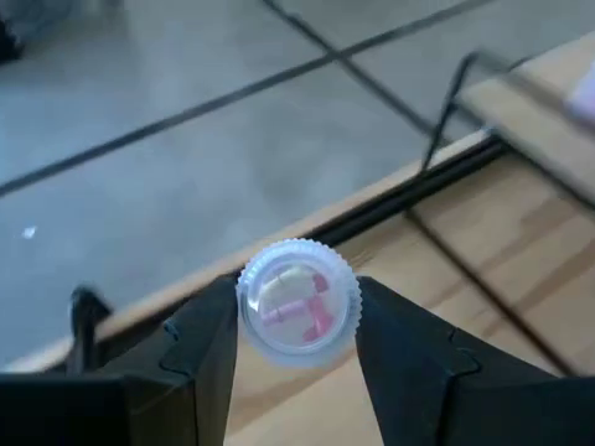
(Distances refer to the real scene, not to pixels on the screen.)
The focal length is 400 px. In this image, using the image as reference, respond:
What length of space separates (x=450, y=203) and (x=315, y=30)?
2127 mm

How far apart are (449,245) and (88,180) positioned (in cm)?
157.4

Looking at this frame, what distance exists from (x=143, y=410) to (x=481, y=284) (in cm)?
38.2

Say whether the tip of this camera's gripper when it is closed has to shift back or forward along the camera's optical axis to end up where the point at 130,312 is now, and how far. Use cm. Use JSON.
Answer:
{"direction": "forward", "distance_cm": 22.2}

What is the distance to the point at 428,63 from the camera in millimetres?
2081

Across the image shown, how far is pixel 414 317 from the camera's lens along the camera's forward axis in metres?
0.081

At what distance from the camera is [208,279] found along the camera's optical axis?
1.197 ft

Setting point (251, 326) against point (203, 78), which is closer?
point (251, 326)

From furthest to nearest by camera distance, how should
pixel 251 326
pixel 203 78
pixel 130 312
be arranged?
pixel 203 78, pixel 130 312, pixel 251 326

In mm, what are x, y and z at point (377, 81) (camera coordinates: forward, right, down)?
(1992, 385, -690)

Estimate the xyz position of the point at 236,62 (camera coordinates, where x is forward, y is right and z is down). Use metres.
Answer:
(2.067, -0.320, -0.833)

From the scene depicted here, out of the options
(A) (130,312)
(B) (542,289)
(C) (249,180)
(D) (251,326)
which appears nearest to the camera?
(D) (251,326)

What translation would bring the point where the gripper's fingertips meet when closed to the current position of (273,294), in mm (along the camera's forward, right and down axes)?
(-9, -7, -2)

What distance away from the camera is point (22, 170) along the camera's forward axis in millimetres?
1618

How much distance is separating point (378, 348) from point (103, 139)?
1904mm

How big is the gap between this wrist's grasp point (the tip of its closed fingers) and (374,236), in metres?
0.303

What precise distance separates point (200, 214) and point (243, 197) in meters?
0.179

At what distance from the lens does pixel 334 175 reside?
5.294 feet

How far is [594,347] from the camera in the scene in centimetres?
34.1

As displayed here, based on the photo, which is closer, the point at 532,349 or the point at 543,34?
the point at 532,349

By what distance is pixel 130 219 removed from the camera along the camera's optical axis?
4.835 ft

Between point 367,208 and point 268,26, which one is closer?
point 367,208

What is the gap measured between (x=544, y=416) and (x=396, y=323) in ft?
0.114

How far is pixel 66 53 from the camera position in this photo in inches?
83.31

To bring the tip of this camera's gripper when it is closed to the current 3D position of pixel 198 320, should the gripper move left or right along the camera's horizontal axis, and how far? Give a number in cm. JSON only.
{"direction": "left", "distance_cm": 2.0}

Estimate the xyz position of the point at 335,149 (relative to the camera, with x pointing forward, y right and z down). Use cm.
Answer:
(170.1, 15.5, -30.8)

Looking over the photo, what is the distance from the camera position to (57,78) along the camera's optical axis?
6.527 feet
